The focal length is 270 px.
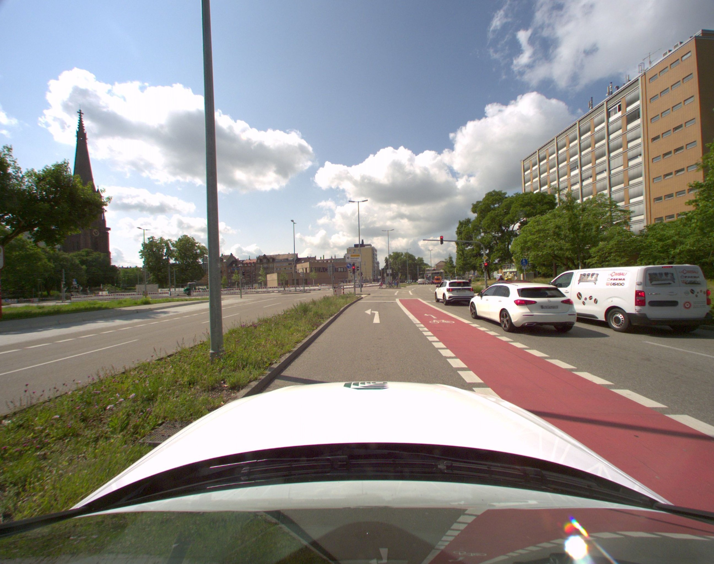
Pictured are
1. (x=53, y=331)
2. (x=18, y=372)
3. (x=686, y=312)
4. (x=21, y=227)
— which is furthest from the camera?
(x=21, y=227)

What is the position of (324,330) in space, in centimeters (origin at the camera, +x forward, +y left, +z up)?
(829, 116, -154)

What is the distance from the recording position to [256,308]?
16.5 meters

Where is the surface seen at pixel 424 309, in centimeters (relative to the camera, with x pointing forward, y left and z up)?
(1438, -338, -154)

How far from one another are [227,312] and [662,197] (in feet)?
236

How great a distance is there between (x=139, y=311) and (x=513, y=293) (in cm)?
2066

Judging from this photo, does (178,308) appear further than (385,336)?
Yes

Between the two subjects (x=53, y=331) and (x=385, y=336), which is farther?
(x=53, y=331)

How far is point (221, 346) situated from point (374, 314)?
26.0 ft

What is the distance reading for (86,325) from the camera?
12.6 meters

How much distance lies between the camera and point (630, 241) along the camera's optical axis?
66.3 feet

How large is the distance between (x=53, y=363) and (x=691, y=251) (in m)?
36.2

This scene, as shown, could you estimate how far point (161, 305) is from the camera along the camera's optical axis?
789 inches

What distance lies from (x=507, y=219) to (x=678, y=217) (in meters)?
40.3

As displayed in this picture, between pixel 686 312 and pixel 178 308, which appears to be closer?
pixel 686 312

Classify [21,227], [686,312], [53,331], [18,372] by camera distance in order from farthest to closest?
[21,227] → [53,331] → [686,312] → [18,372]

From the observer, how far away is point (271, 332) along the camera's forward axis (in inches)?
286

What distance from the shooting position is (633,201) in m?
52.5

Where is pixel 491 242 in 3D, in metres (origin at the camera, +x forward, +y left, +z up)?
(55.15, -26.62, 7.77)

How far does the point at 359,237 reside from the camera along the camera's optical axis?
36246 mm

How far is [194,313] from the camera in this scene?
624 inches

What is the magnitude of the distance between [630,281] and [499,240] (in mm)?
51796

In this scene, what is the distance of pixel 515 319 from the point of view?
7.51 meters
